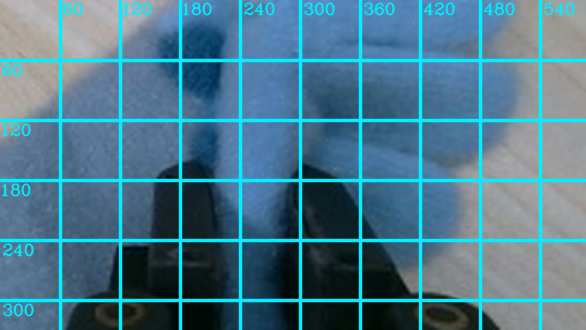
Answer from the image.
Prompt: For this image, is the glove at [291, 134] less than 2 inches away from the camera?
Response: No

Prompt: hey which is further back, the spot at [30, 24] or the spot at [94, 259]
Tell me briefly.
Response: The farther one is the spot at [30, 24].

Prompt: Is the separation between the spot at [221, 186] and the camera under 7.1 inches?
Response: Yes

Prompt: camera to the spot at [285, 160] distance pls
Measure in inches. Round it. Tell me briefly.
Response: Roughly 3 inches from the viewpoint.

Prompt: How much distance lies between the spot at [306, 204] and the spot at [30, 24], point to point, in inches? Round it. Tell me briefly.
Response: I get 3 inches.

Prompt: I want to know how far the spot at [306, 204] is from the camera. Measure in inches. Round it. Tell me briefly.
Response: I'd estimate 3 inches.

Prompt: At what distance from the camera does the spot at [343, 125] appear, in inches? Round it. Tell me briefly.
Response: It's about 4 inches away.

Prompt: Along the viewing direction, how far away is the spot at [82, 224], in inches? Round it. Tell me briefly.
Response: 3 inches.

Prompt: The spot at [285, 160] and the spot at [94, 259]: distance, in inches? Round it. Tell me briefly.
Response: roughly 1 inch

